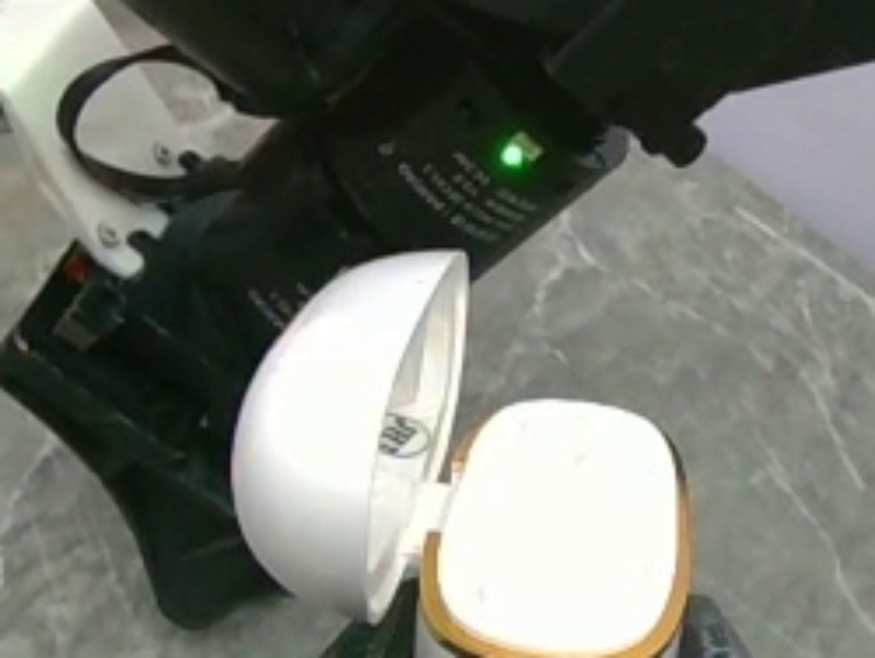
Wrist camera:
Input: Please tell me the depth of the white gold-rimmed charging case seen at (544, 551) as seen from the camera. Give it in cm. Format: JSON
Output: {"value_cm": 11.9}
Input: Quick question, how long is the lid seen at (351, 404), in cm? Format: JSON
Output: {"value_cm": 3.2}
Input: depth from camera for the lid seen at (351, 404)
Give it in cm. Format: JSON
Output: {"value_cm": 11.5}
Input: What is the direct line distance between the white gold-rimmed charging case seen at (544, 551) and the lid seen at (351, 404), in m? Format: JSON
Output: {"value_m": 0.021}
